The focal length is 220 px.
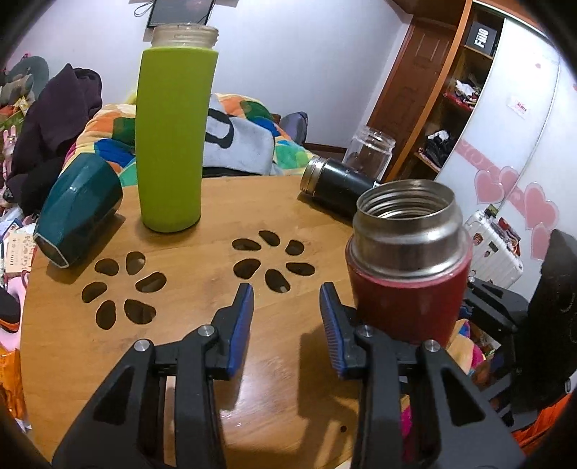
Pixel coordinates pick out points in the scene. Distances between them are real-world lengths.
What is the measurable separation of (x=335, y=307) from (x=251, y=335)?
7.8cm

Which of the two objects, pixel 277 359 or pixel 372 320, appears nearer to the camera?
pixel 372 320

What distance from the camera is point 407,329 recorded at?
0.079 metres

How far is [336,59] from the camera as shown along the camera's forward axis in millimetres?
1550

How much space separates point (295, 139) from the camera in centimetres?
174.3

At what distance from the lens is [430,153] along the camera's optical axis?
4.322 ft

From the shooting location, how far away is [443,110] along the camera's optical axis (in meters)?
1.134

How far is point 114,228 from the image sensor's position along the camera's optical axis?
0.171m

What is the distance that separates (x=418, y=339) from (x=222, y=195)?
249mm

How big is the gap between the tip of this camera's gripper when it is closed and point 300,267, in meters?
0.076

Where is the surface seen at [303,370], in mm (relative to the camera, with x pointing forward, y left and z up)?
(129, -10, -93)

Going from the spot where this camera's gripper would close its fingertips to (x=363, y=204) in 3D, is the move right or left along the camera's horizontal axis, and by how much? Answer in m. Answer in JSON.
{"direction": "right", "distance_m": 0.035}

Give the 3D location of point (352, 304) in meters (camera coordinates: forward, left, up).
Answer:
(0.185, -0.056, -0.063)

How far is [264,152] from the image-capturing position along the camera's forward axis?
18.81 inches

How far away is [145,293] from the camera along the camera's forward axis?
0.139m

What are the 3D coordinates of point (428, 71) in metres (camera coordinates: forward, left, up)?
(1.427, -1.389, 1.603)

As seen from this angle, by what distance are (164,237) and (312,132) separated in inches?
87.47

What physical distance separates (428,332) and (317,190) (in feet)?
0.735

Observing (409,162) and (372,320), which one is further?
(409,162)

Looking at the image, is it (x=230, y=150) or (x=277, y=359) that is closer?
(x=277, y=359)

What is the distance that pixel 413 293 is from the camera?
0.068 m

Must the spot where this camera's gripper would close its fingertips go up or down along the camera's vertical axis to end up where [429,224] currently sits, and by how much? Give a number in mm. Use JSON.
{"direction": "up", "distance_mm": 38}

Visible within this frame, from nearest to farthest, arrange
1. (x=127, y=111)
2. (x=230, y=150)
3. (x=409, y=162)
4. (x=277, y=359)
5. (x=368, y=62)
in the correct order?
(x=277, y=359)
(x=230, y=150)
(x=127, y=111)
(x=409, y=162)
(x=368, y=62)

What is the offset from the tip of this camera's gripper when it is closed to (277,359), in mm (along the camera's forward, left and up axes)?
(2, 7, -50)

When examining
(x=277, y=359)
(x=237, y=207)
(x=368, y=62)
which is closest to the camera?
(x=277, y=359)

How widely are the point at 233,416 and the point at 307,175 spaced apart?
10.32 inches

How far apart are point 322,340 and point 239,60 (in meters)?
1.792
